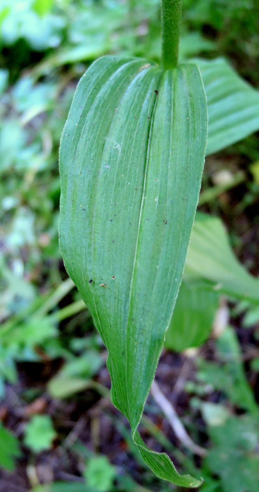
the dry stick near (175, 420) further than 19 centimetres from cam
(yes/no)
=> yes
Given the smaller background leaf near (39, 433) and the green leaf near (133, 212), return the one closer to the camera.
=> green leaf
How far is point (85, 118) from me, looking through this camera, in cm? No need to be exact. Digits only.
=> 14
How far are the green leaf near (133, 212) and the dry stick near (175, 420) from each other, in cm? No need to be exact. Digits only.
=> 17
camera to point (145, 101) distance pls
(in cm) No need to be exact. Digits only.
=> 15
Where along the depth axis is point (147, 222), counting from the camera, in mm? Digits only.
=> 135
